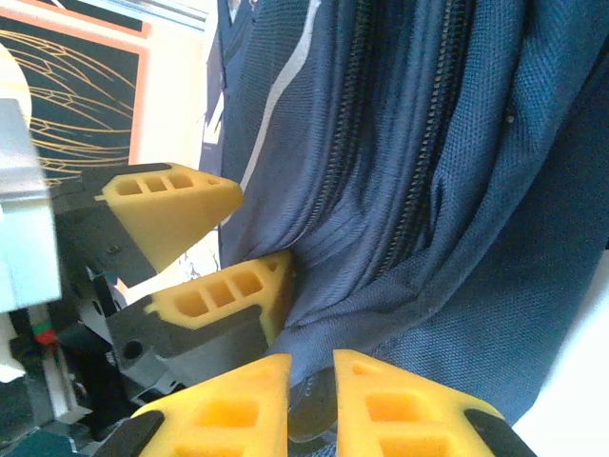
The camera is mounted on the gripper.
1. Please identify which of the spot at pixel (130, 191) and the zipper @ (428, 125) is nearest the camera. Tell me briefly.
Closer: the zipper @ (428, 125)
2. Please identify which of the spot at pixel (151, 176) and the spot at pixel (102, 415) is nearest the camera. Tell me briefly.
Closer: the spot at pixel (102, 415)
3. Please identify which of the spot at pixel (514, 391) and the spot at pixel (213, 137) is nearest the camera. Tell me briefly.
Closer: the spot at pixel (514, 391)
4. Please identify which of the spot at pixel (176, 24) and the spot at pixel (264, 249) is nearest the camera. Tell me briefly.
Closer: the spot at pixel (264, 249)
